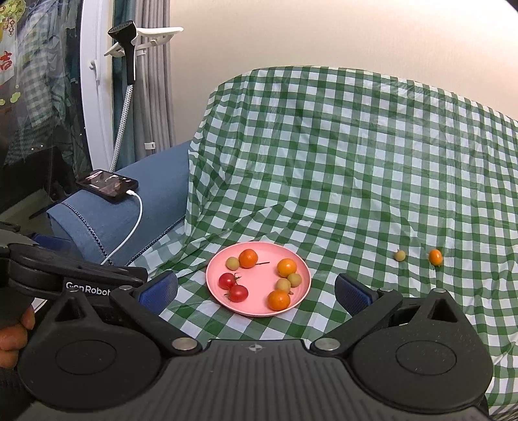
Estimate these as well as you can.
- Which way must the small orange fruit seen at (x=249, y=257) move to reach the green-and-white checked cloth seen at (x=344, y=167), left or right?
= right
- Compared to the pink plate seen at (x=259, y=279), does the green-and-white checked cloth seen at (x=344, y=167) lie to the left or the right in this wrist-camera image?
= right
- Is the gripper opening of 0.08 meters too narrow to fit around the pink plate seen at (x=259, y=279)? Answer yes or no.
= Yes.
- Does the green-and-white checked cloth seen at (x=344, y=167) need to move down or up in the image so that it reaches the pink plate seen at (x=259, y=279)?
= down
- quick one: in the image, would the green-and-white checked cloth seen at (x=344, y=167) go down or up to get to the small orange fruit seen at (x=249, y=257)?
= down
